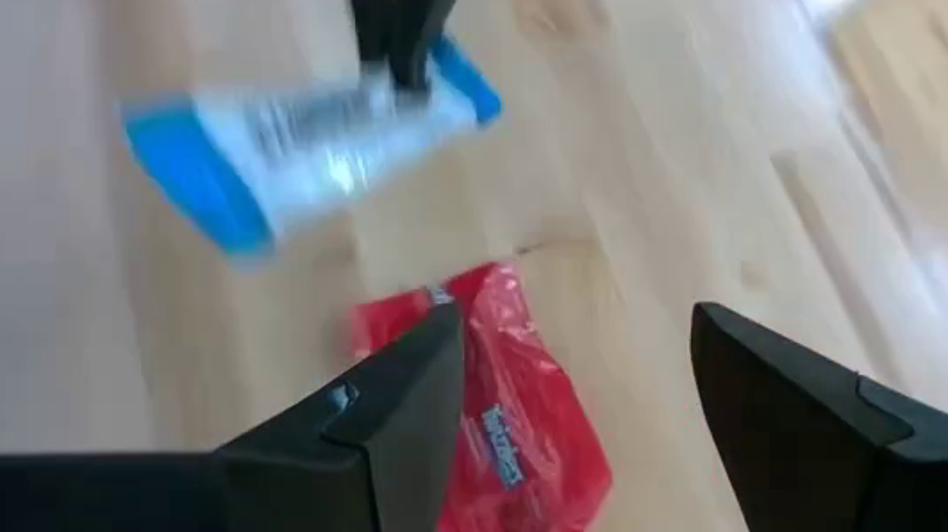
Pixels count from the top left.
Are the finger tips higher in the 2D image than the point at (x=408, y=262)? No.
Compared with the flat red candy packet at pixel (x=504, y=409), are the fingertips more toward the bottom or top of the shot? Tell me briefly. The fingertips are closer to the top edge than the flat red candy packet at pixel (x=504, y=409).
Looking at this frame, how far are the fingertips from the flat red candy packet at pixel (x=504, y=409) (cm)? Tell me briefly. 9.7 cm in a straight line.
